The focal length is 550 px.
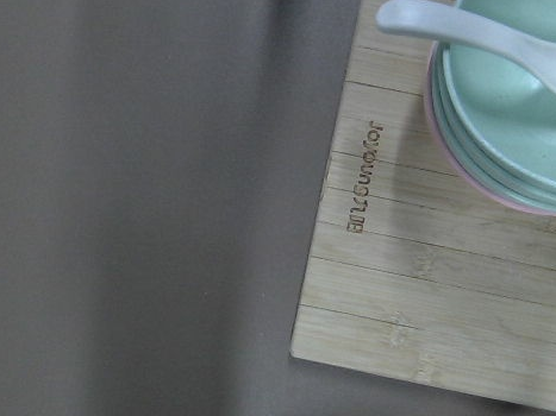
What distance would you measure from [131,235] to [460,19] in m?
0.23

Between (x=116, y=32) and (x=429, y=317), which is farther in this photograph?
(x=116, y=32)

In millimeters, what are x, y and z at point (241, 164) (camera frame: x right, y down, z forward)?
(-24, -28, 357)

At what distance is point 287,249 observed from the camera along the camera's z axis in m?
0.35

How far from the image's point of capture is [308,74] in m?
0.36

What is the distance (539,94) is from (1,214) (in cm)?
33.1

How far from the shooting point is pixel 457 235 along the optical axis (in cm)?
34.2

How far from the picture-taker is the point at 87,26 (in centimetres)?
36.4

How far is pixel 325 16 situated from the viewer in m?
0.36

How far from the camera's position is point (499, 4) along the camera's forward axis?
27.9 cm

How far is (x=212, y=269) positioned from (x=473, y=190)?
0.563ft

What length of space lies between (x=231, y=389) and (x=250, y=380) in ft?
0.04

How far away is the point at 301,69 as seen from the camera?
0.36 m

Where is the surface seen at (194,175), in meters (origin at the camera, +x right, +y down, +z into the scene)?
(-0.054, -0.021, 0.358)

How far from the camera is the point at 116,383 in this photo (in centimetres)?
35.2

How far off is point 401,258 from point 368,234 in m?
0.03

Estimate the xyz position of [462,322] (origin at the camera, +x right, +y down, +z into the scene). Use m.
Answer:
(0.115, 0.071, 0.341)

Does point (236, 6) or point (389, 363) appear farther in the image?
point (236, 6)

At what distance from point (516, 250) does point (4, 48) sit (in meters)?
0.35

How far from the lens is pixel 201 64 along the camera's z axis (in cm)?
36.1

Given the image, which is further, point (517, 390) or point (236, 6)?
point (236, 6)
